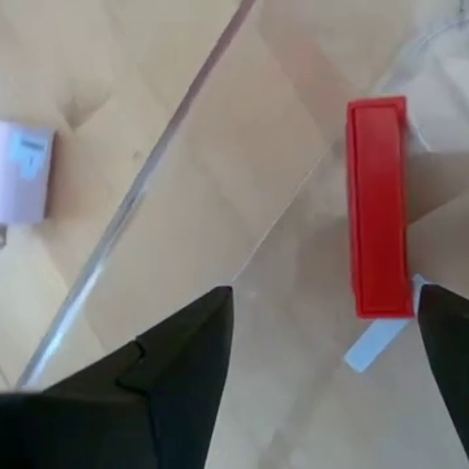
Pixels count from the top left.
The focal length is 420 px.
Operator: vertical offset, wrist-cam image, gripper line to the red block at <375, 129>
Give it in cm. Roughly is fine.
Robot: Should be 4 cm up.
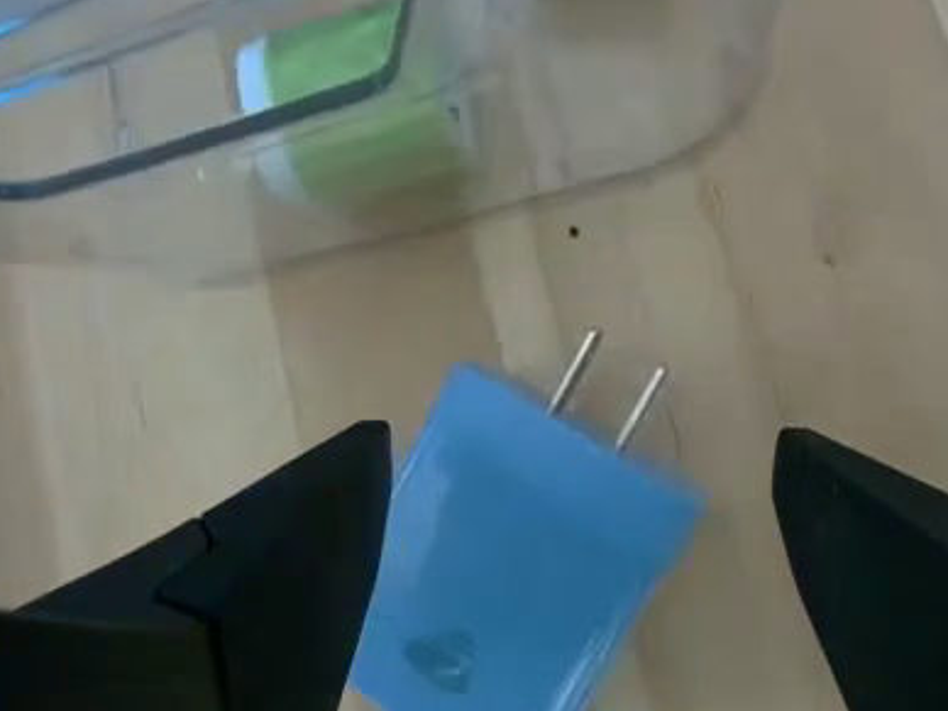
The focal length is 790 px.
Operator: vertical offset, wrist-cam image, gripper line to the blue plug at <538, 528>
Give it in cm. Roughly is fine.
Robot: Should be 2 cm down.
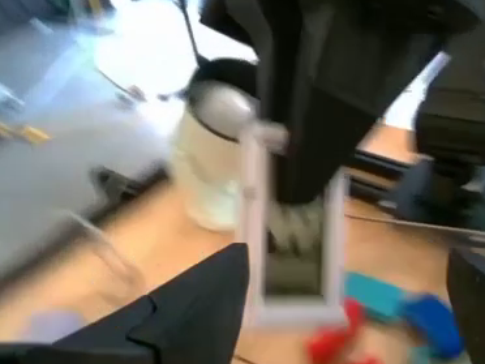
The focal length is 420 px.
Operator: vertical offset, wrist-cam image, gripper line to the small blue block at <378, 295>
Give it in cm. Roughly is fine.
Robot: Should be 18 cm down.
